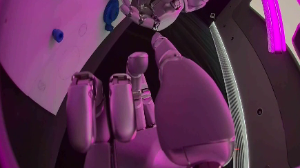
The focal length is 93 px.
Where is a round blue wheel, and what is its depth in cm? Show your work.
Location: (110, 12)
Edge pixels: (106, 23), (117, 0)
Size in pixels = sqrt((117 - 106)**2 + (23 - 0)**2) = 25 px
Actual size ~ 6.0 cm
Distance from the camera = focal length * actual size / size in pixels = 93 * 6.0 / 25 = 22.3 cm
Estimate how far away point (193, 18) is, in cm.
204.4
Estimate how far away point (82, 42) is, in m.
0.162
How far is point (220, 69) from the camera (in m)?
1.817
